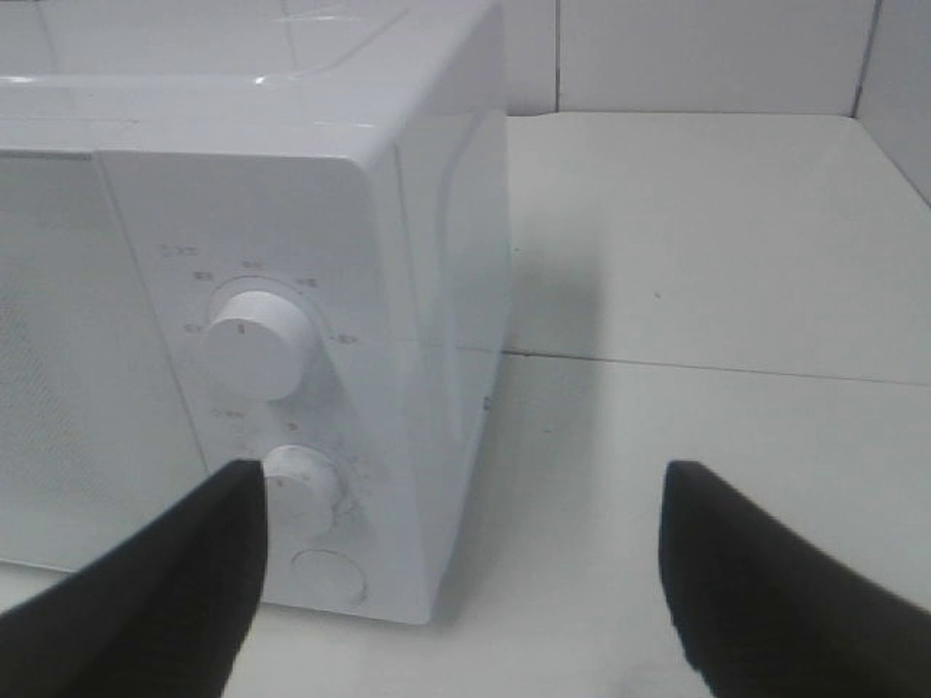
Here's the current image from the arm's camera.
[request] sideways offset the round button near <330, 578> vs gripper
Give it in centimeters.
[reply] left 6.0 cm
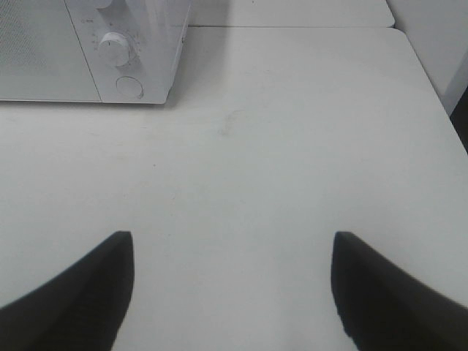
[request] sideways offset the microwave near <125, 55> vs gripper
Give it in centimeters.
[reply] left 12.4 cm
